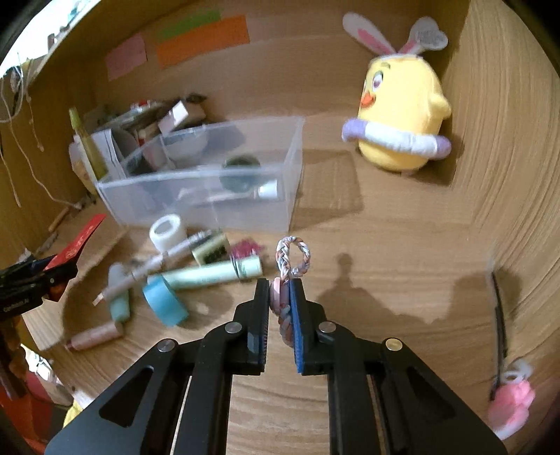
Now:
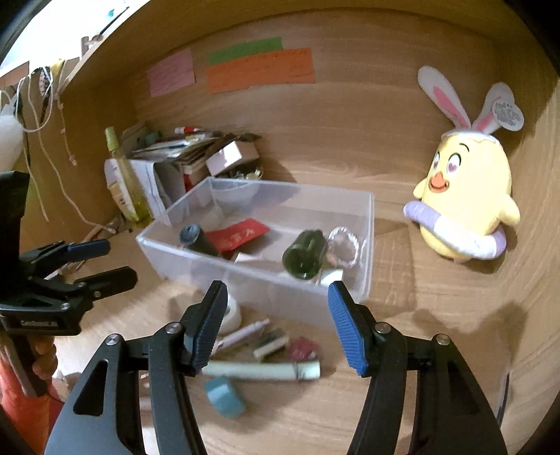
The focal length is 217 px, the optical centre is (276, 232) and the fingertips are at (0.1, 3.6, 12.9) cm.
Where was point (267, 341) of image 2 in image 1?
[205, 241]
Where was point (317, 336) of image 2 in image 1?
[262, 241]
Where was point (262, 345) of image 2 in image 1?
[200, 245]
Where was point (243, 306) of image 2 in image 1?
[189, 228]
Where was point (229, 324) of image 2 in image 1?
[172, 239]
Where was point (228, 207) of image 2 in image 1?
[180, 160]
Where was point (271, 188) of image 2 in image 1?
[216, 135]
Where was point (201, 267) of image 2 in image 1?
[152, 202]
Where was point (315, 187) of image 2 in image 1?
[251, 121]
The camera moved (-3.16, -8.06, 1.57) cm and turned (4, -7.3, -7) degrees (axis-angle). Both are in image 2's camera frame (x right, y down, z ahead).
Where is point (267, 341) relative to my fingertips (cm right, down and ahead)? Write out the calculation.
Same point in image 1: (205, 241)
Lens distortion: too large to triangulate
Depth ≈ 17.2 cm
Right of the camera ≈ -0.7 cm
Down from the camera ≈ 9.6 cm
Offset = (right, down, depth) − fingertips = (-0.7, 9.6, 17.2) − (0.1, 3.6, 12.9) = (-0.8, 6.0, 4.3) cm
Between the fingers? no
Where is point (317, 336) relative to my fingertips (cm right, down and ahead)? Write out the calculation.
Same point in image 1: (262, 241)
Lens distortion: too large to triangulate
Depth ≈ 19.2 cm
Right of the camera ≈ 4.1 cm
Down from the camera ≈ 10.3 cm
Offset = (right, down, depth) − fingertips = (4.1, 10.3, 19.2) − (0.1, 3.6, 12.9) = (4.0, 6.7, 6.3) cm
Between the fingers? no
